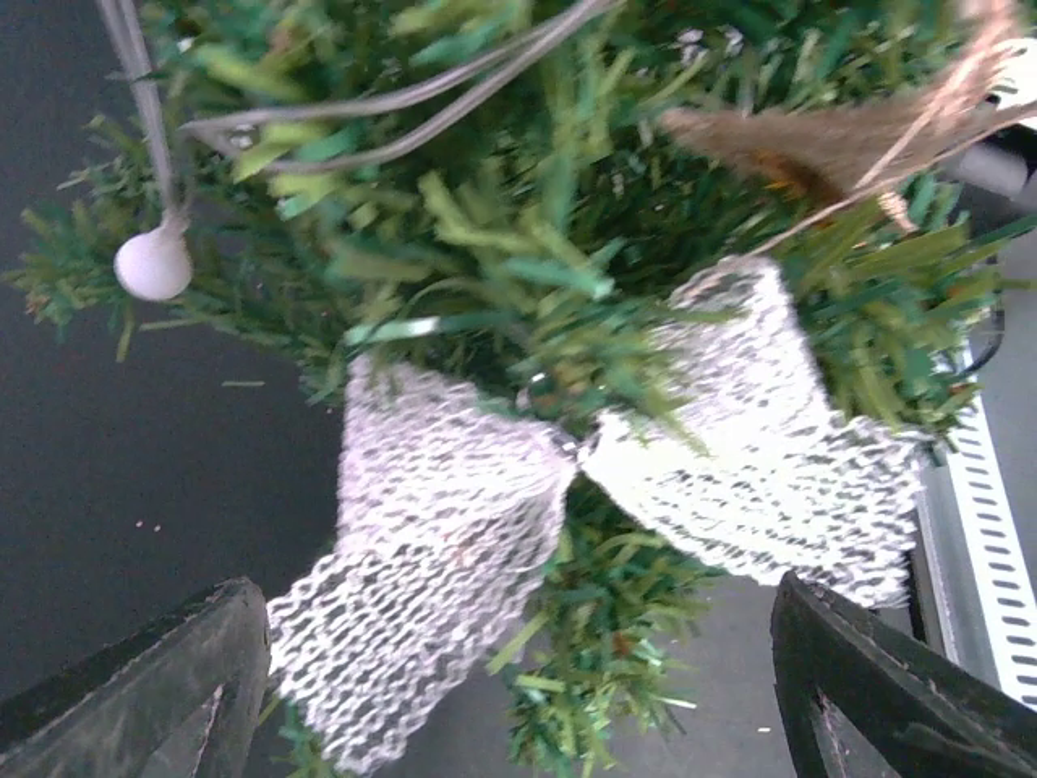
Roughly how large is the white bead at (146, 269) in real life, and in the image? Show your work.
True size ≈ 1.6 cm
Endpoints: (119, 281), (186, 254)
Apparent size = √((186 - 119)² + (281 - 254)²) = 72 px
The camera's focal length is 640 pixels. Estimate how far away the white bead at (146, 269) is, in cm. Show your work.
Distance = focal length · true size / apparent size = 640 · 1.6 / 72 = 14.2 cm
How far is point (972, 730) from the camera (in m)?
0.055
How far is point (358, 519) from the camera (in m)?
0.115
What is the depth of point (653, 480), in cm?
10.8
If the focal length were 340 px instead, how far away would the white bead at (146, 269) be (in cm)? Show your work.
Distance = focal length · true size / apparent size = 340 · 1.6 / 72 = 7.6 cm
